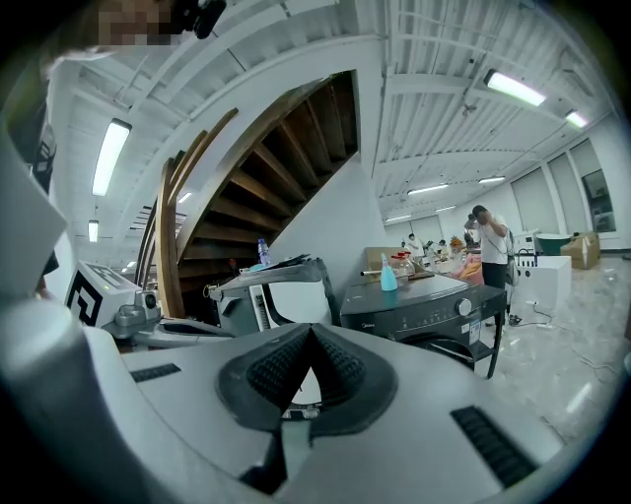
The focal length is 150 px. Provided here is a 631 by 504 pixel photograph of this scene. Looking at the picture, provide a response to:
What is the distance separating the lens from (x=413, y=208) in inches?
164.81

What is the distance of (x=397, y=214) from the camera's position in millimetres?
4240

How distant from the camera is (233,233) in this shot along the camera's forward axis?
1.505m

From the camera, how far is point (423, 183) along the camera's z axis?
337.5cm

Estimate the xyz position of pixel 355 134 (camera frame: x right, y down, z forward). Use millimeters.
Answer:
(536, -1529, 1644)

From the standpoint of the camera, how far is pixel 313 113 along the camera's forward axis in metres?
0.998

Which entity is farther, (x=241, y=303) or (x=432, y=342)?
(x=241, y=303)

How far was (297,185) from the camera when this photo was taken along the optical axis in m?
1.780

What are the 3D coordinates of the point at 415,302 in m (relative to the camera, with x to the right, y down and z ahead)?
(0.378, 0.200, 0.479)

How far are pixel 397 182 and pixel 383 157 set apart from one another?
4.397 feet

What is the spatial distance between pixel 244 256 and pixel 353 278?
1.508 m

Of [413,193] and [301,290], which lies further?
[413,193]

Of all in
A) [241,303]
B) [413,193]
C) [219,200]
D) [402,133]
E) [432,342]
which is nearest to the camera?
[432,342]

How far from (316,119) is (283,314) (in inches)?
66.93

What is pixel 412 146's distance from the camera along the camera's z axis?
1.963 metres

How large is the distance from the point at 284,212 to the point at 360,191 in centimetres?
110.4

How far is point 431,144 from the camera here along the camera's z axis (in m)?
1.862
